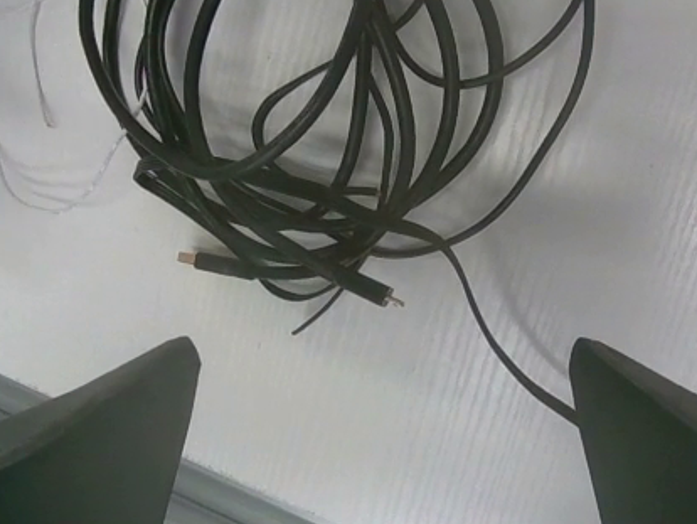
What is the Euclidean distance between the surface at (433, 127) and the surface at (352, 214) (mm)?
Answer: 47 mm
Say whether the surface at (455, 417) is located less than 160 mm from the camera that shot this.
Answer: no
What's the range from the camera to the surface at (290, 263) (mm)?
Answer: 272 mm
Can you tell how far the surface at (218, 305) is from the camera (mm)?
Answer: 306 mm
Give me the depth of the surface at (108, 37). Give it in mm.
Answer: 295 mm
Estimate depth: the surface at (352, 214). Give it in mm.
Answer: 259 mm
Say the depth of the surface at (207, 213). Give it in mm.
Answer: 283 mm
